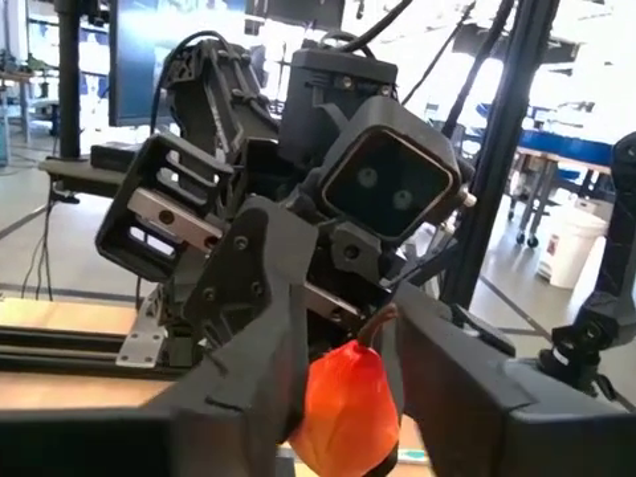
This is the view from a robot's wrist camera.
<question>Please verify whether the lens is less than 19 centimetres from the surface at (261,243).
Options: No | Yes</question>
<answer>Yes</answer>
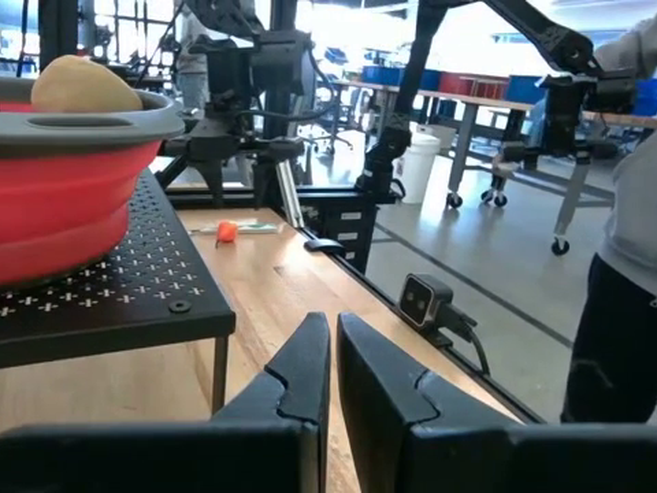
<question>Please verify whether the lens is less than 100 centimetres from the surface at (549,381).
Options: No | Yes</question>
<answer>No</answer>
